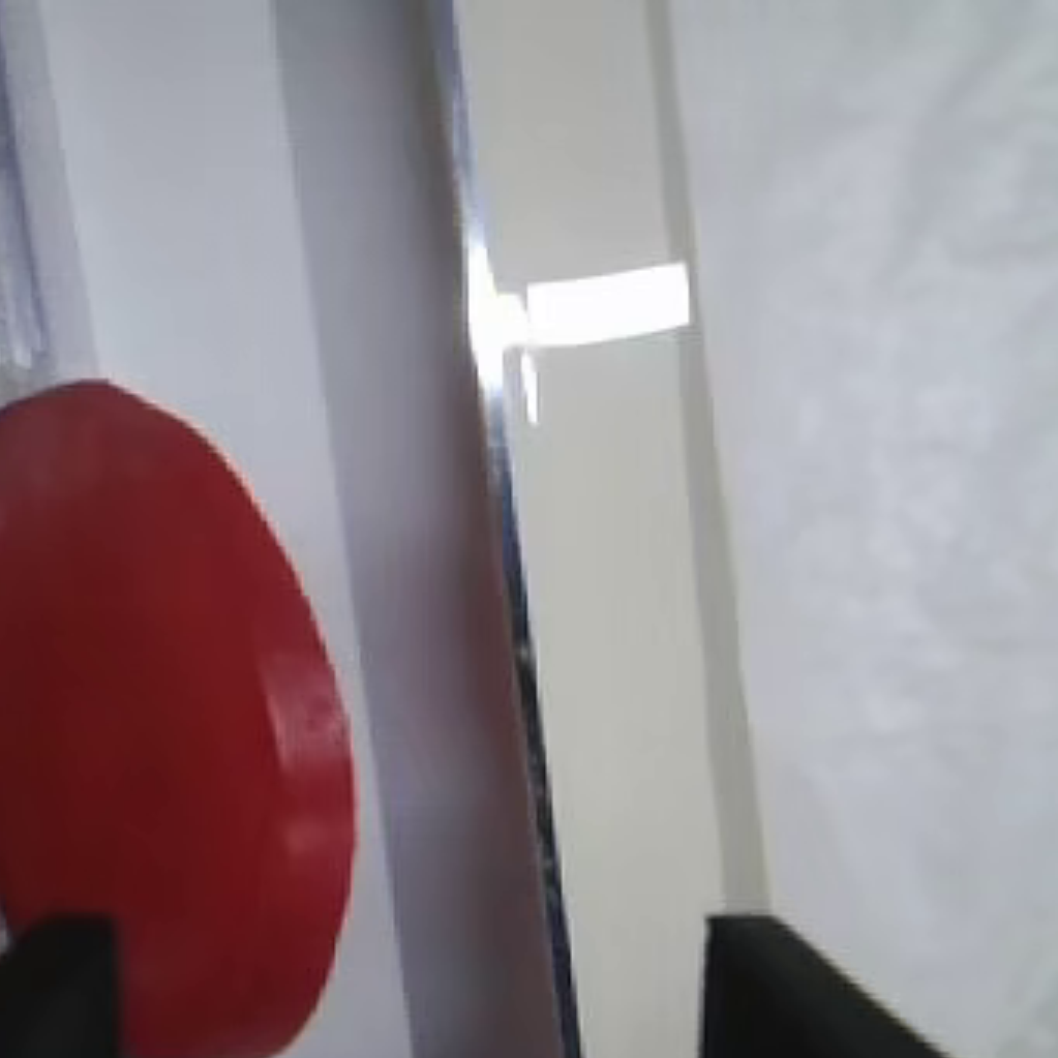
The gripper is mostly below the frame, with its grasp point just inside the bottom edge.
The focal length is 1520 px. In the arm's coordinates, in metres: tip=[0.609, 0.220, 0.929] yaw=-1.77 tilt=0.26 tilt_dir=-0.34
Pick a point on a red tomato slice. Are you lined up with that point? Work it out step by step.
Red tomato slice: at (138, 681)
Spot straight below the gripper: (381, 778)
Offset right in the image ≈ -0.028 m
Offset up in the image ≈ 0.022 m
Image right, in the arm's axes = (cos(yaw), sin(yaw)) = (cos(-1.77), sin(-1.77)) = (-0.198, -0.980)
Image up, in the arm's axes = (-sin(yaw), cos(yaw)) = (0.980, -0.198)
Move = offset right × image right + offset up × image up = -0.028 × (-0.198, -0.980) + 0.022 × (0.980, -0.198) = (0.027, 0.023) m
New position = tip + move = (0.609, 0.220) + (0.027, 0.023) = (0.636, 0.243) m
Distance to move = √(0.027² + 0.023²) = 0.035 m
Lined up (within 0.02 m)? 0.035 ≥ 0.02, so no
